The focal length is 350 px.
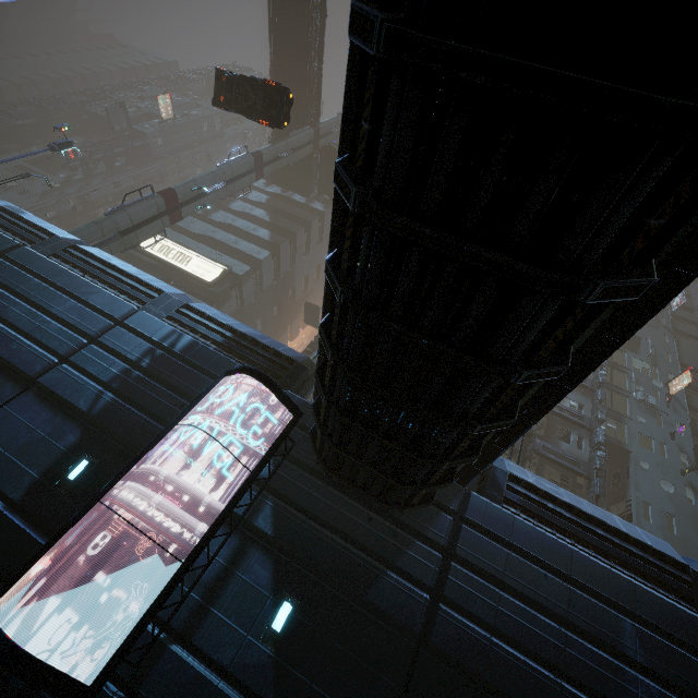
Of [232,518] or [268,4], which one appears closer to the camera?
[232,518]

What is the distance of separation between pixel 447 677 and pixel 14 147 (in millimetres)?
69252

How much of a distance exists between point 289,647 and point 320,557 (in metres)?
1.65

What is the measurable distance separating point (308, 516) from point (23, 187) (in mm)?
53947

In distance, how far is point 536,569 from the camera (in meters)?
8.39

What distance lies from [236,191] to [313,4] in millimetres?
16992

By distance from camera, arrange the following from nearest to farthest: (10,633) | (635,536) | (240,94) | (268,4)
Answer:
1. (10,633)
2. (635,536)
3. (240,94)
4. (268,4)

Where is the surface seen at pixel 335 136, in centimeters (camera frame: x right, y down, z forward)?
(-146, -2270, 3734)

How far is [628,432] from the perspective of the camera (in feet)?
89.2

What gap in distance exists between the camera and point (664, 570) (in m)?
9.38

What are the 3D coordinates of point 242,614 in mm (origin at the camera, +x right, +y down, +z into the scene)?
(-2222, 5549, 7293)

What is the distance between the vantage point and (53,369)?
10141mm

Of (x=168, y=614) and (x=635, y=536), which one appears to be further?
(x=635, y=536)

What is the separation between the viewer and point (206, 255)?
3197 cm

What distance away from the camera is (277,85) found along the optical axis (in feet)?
52.7

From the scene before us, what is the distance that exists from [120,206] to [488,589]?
80.8 ft

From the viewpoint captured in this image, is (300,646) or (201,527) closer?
(300,646)

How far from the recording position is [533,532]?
895 centimetres

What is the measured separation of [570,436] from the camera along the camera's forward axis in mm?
26375

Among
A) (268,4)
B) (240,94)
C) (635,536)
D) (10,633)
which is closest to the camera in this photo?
(10,633)

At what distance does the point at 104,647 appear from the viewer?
6.55 metres

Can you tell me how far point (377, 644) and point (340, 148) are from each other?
9452 millimetres

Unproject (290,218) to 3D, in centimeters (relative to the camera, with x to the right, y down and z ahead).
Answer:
(-671, -1500, 4016)
